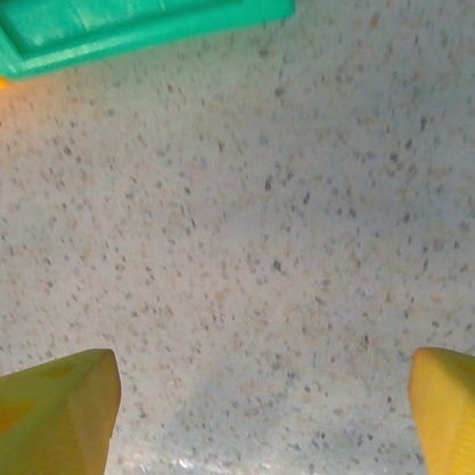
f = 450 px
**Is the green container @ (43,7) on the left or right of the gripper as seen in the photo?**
I'm going with left.

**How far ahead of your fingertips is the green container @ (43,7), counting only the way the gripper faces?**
Still 4.1 in.

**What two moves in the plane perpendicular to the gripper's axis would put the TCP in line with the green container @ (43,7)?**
It's 3.0 in to the left and 2.6 in up in the gripper's frame.

